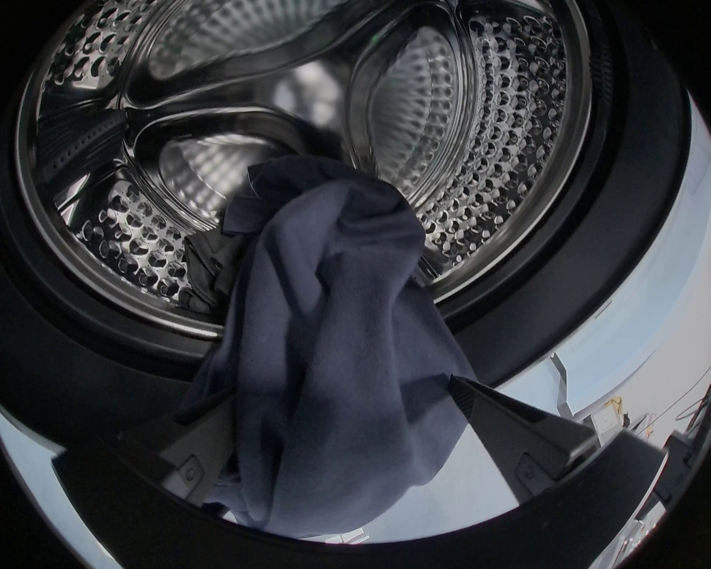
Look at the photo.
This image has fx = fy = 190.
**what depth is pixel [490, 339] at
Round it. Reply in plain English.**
About 11 cm from the camera.

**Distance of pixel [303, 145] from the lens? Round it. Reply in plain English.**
20 cm or so.

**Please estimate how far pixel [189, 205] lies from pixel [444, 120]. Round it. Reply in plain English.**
approx 40 cm

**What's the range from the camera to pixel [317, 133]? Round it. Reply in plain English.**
Approximately 19 cm.

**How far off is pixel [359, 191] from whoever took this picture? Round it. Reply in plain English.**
11 cm, roughly.

